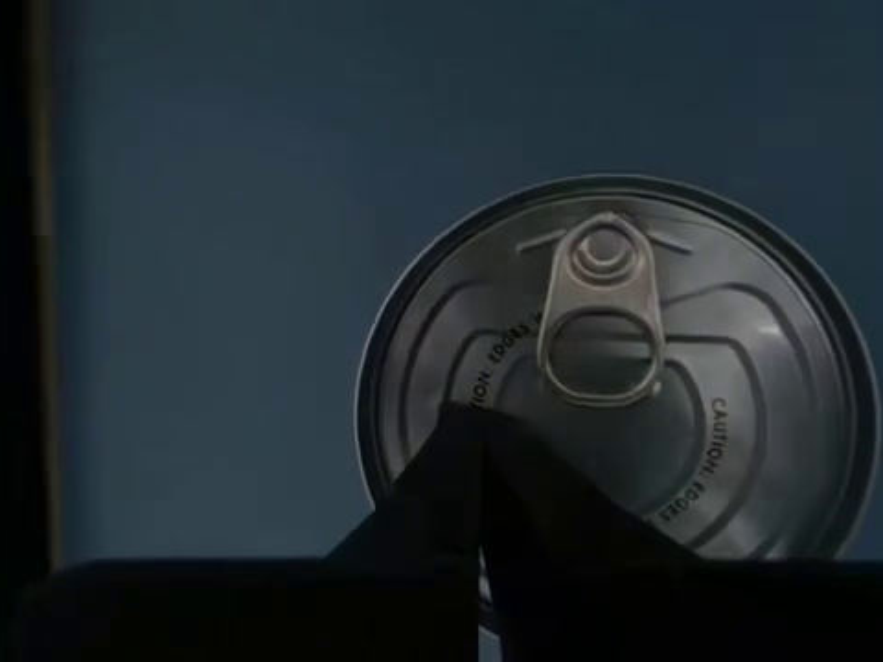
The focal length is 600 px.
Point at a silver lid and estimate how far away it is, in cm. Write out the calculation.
Position in the image: (734, 458)
Opposite edges: (382, 315), (876, 403)
Apparent size = √((876 - 382)² + (403 - 315)²) = 502 px
Actual size ≈ 9.7 cm
Depth = focal length × actual size / apparent size = 600 × 9.7 / 502 = 11.6 cm
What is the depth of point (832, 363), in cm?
11.3
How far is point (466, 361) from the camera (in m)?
0.119
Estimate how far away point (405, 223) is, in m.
0.123
